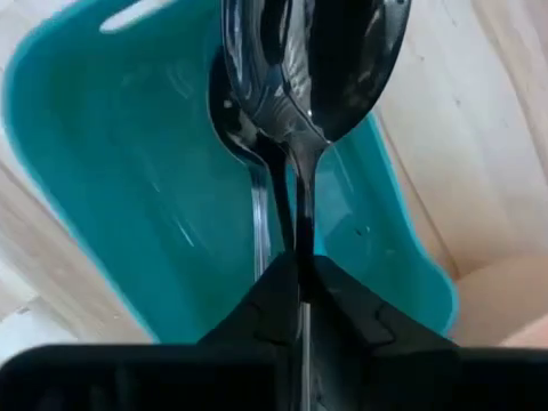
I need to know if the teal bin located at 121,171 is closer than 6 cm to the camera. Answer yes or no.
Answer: No.
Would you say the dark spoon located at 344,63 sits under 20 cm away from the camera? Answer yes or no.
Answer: Yes.
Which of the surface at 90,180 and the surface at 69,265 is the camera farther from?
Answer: The surface at 69,265, I'd say.
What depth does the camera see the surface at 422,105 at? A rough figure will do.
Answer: I'd estimate 17 cm.
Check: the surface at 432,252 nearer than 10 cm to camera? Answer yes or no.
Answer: No.
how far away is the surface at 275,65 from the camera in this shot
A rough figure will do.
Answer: I'd estimate 9 cm.
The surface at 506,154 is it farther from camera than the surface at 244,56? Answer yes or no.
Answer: Yes.
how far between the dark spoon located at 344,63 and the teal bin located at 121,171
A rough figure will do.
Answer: Roughly 10 cm.
